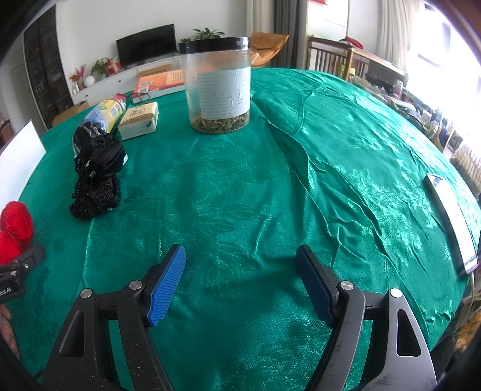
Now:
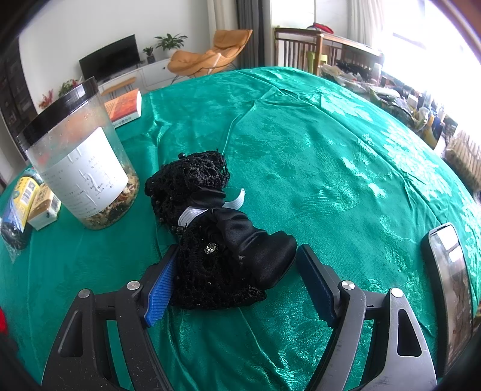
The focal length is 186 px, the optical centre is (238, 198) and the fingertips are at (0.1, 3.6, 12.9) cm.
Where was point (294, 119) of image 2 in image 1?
[341, 106]
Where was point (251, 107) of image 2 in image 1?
[311, 94]
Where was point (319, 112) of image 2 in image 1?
[355, 105]
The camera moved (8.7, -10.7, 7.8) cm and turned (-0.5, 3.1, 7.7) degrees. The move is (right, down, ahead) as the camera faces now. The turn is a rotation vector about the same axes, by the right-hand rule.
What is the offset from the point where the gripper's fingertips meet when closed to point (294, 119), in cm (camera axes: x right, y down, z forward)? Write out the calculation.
Match in image 1: (341, 106)
Lens distortion: too large to triangulate
Depth by eye: about 23.1 cm
Right of the camera: about 7.7 cm
Down from the camera: about -10.9 cm
From the fingertips = (right, down, depth) - fingertips = (7.7, -10.9, 23.1) - (0.1, 3.6, 12.9) = (7.6, -14.5, 10.2) cm
Between the fingers? no
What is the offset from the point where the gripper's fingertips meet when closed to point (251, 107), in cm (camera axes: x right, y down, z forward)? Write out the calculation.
Match in image 1: (311, 94)
Lens distortion: too large to triangulate
Depth by eye: about 26.0 cm
Right of the camera: about 2.0 cm
Down from the camera: about -14.0 cm
From the fingertips = (right, down, depth) - fingertips = (2.0, -14.0, 26.0) - (0.1, 3.6, 12.9) = (1.9, -17.6, 13.1) cm
Between the fingers? no
